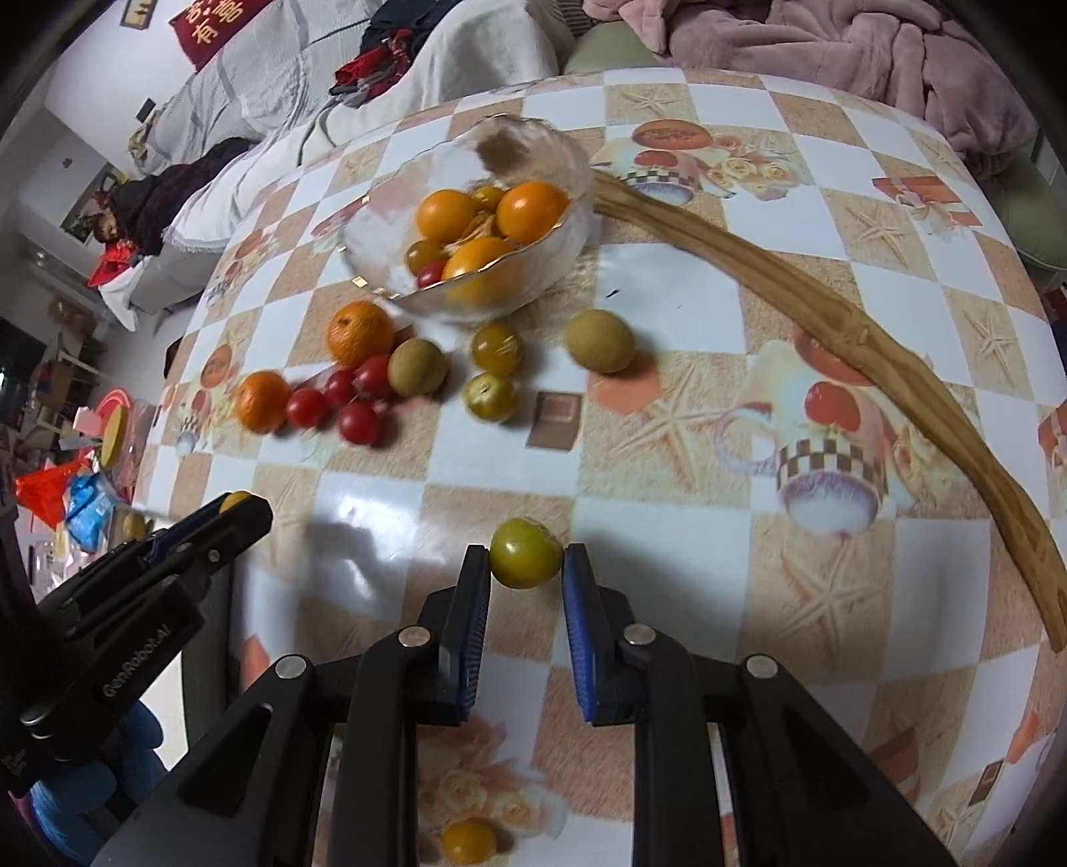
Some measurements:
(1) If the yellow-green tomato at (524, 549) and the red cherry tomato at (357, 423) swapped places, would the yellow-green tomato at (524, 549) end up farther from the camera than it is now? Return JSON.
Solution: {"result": "yes"}
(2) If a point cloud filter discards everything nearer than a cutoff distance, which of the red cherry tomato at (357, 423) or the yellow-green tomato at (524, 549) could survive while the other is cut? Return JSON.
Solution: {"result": "the red cherry tomato"}
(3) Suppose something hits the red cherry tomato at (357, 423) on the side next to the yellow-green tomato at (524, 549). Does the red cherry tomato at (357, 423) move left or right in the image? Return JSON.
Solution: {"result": "left"}
